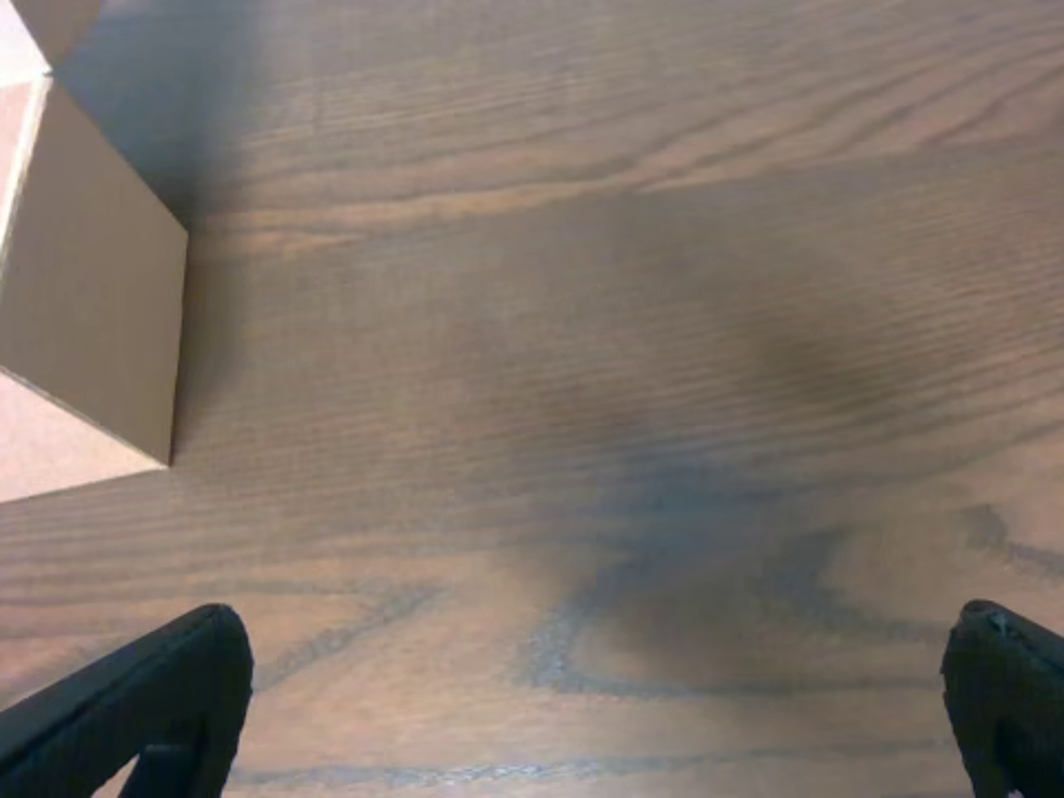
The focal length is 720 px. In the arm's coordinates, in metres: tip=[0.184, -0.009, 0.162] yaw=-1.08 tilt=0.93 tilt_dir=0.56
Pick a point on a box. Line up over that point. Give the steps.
Box: at (36, 242)
Going straight down, the gripper lands at: (636, 736)
Offset right in the picture ≈ -0.208 m
Offset up in the picture ≈ 0.153 m
Picture right, in the arm's axes = (cos(yaw), sin(yaw)) = (cos(-1.08), sin(-1.08)) = (0.471, -0.882)
Picture up, in the arm's axes = (-sin(yaw), cos(yaw)) = (0.882, 0.471)
Move = offset right · picture right + offset up · picture up = -0.208 · (0.471, -0.882) + 0.153 · (0.882, 0.471) = (0.037, 0.256) m
Goal = tip + move = (0.184, -0.009) + (0.037, 0.256) = (0.221, 0.247) m
Distance to move = √(0.037² + 0.256²) = 0.259 m
Already lined up (within 0.02 m)? 0.259 ≥ 0.02, so no
